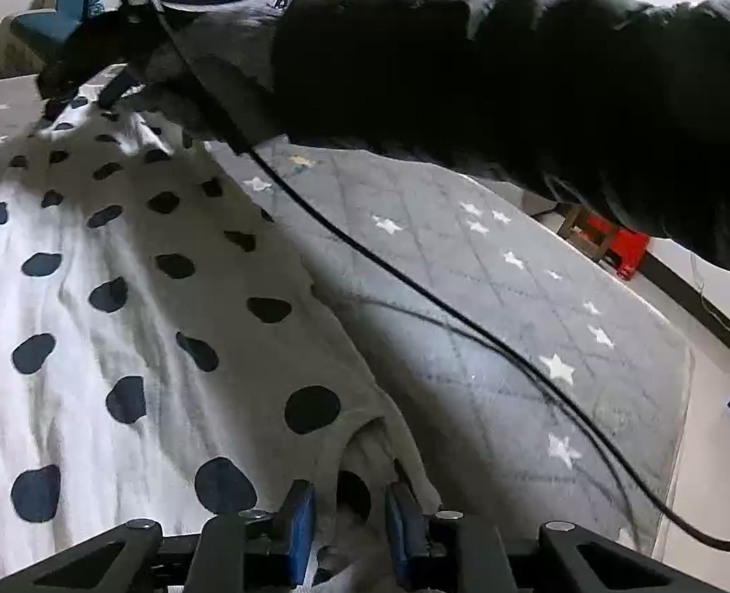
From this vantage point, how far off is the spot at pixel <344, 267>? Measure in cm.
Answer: 29.9 cm
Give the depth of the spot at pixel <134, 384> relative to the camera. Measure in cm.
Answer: 17.7 cm
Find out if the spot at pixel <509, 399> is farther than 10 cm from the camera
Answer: Yes
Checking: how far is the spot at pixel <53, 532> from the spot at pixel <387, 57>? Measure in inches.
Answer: 9.8 in
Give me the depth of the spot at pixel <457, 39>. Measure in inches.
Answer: 8.8 in
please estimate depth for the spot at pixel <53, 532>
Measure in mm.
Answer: 121 mm
